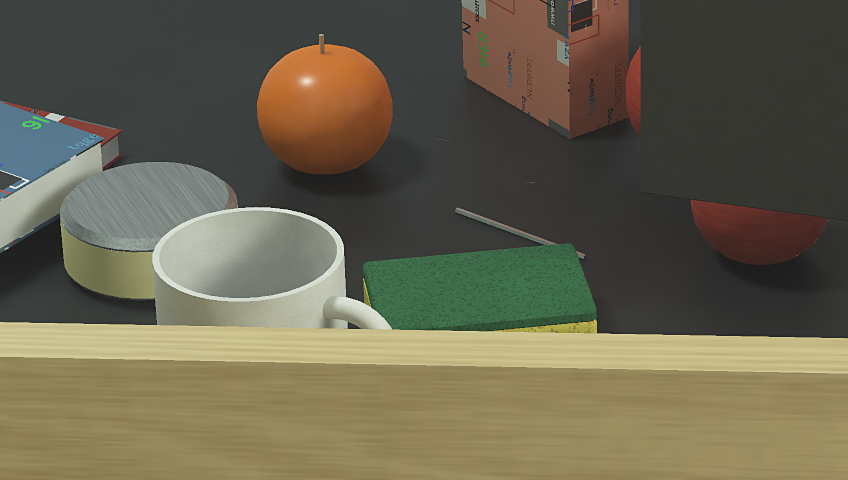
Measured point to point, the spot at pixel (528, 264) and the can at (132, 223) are 0.19 m apart.
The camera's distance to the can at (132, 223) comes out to 1.70 m.
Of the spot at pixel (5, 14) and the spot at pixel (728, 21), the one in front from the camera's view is the spot at pixel (728, 21).
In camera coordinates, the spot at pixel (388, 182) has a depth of 1.80 m.
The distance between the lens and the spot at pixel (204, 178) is 1.73 m.
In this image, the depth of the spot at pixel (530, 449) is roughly 1.06 m.
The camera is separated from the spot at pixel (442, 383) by 1.05 m.
